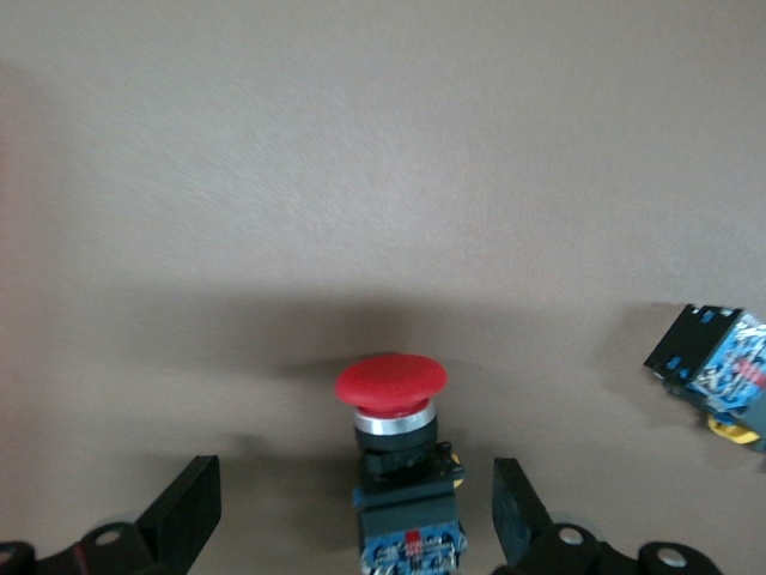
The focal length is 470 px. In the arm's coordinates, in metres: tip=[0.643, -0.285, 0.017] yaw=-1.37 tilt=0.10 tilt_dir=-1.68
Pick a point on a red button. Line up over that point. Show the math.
Red button: at (389, 386)
Going straight down, the gripper lands at: (357, 460)
Gap right in the picture ≈ 0.012 m
Gap up in the picture ≈ 0.030 m
Picture right, in the arm's axes = (cos(yaw), sin(yaw)) = (cos(-1.37), sin(-1.37)) = (0.199, -0.980)
Picture up, in the arm's axes = (-sin(yaw), cos(yaw)) = (0.980, 0.199)
Move = gap right × picture right + gap up × picture up = 0.012 × (0.199, -0.980) + 0.030 × (0.980, 0.199) = (0.032, -0.006) m
Target = tip + move = (0.643, -0.285) + (0.032, -0.006) = (0.675, -0.291) m
Length of the move = √(0.032² + (-0.006)²) = 0.033 m
Already lined up (within 0.02 m)? 0.033 ≥ 0.02, so no
